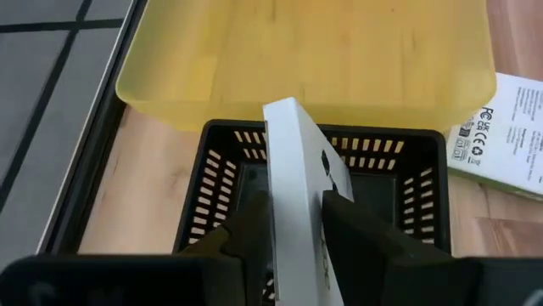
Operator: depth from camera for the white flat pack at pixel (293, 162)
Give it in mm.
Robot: About 100 millimetres.
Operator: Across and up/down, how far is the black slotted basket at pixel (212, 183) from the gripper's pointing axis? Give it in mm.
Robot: 56 millimetres to the left, 34 millimetres down.
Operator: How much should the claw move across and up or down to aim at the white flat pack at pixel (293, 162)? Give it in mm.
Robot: 3 millimetres to the left, 19 millimetres up.
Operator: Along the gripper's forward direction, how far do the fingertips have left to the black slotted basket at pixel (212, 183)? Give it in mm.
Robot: About 89 millimetres.
